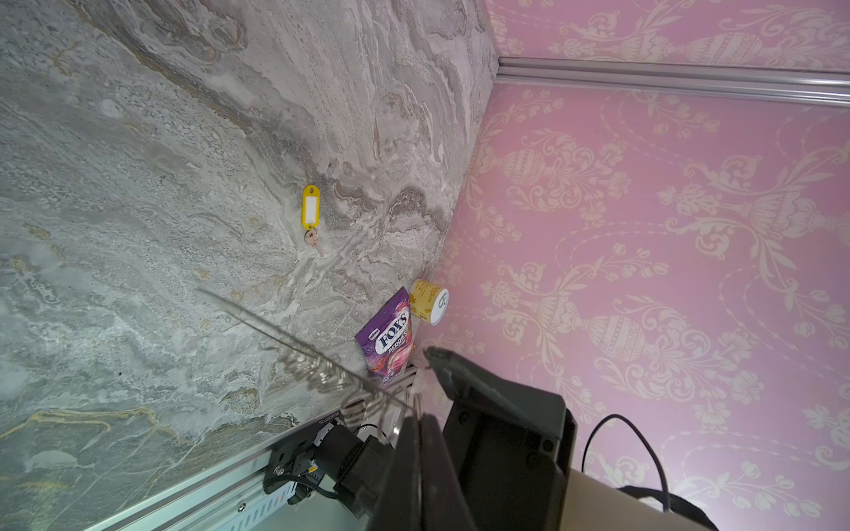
### Does a band rising from the image's bottom edge touch the purple candy pouch before it touches the yellow tag at (311, 190)?
[1] no
[2] yes
[2] yes

### Rotate this image 180 degrees: would the purple candy pouch then appear higher than the yellow tag at (311, 190)?
[1] no
[2] yes
[2] yes

### If someone denied that the yellow tag at (311, 190) is farther from the camera than the purple candy pouch, would they be wrong or right?
[1] right
[2] wrong
[1] right

